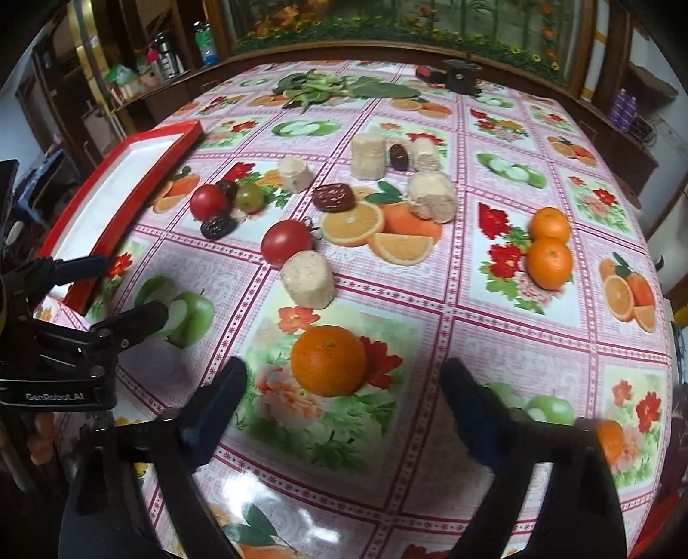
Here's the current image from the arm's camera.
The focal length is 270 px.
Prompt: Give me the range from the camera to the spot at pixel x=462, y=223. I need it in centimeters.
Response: 18.3 cm

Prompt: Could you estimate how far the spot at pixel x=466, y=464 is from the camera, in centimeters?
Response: 10.3 cm

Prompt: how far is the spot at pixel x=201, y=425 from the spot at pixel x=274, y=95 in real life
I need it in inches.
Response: 19.1 in

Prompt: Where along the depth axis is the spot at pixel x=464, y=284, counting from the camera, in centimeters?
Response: 15.7 cm

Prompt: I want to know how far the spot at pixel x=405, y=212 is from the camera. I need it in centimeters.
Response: 19.1 cm

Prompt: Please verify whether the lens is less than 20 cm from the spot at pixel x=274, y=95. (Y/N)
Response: N

